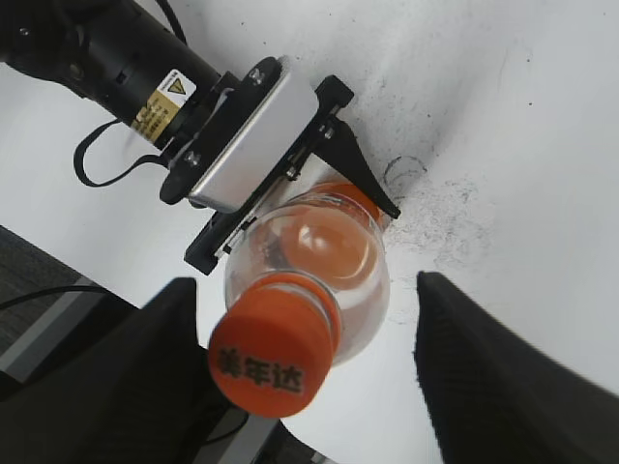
> What's the minimum gripper opening that fits around the cap seen at (x=274, y=343) in millimeters? Digits only.
26
> What depth would a depth sensor at the camera report for the cap seen at (x=274, y=343) in millimeters? Digits only.
103
> i need the depth for the bottle seen at (x=308, y=277)
Give it in millimeters. Digits only.
121
